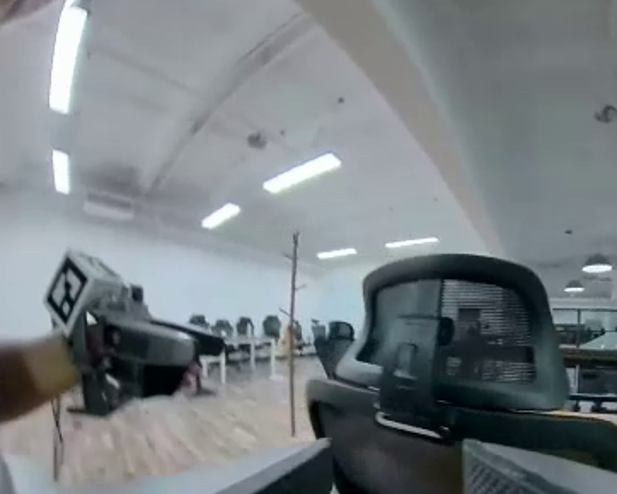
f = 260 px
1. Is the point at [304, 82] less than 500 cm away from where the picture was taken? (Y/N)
Y
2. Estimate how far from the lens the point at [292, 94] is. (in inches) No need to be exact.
About 121 in
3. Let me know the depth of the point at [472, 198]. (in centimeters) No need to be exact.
About 185 cm
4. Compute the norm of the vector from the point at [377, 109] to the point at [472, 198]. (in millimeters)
About 1815 mm
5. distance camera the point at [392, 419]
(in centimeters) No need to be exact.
About 25 cm
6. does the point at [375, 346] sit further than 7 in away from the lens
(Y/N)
Y
